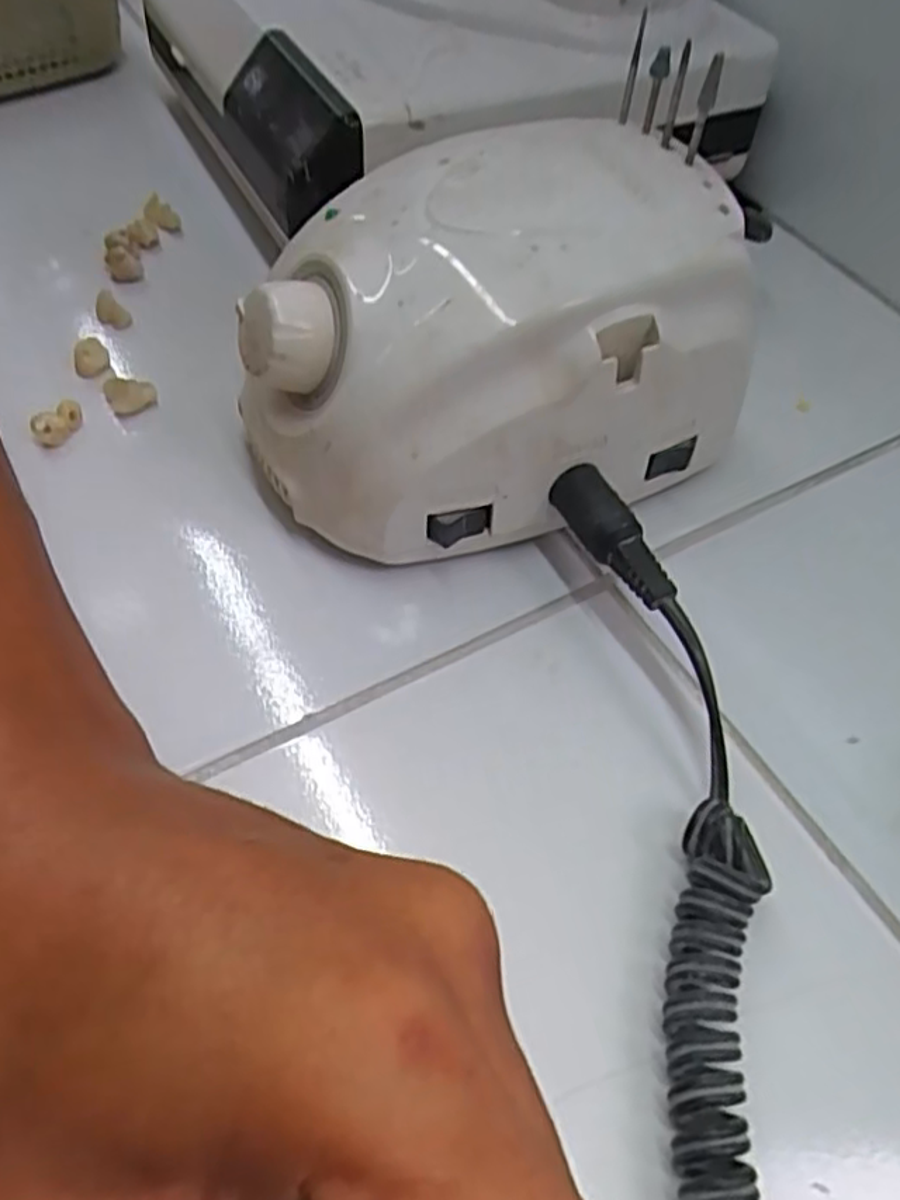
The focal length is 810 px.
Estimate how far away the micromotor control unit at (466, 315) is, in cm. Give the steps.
Edge pixels: (239, 341), (754, 341)
True size ≈ 15.2 cm
Apparent size = 754 − 239 = 515 px
Depth = focal length × true size / apparent size = 810 × 15.2 / 515 = 23.9 cm
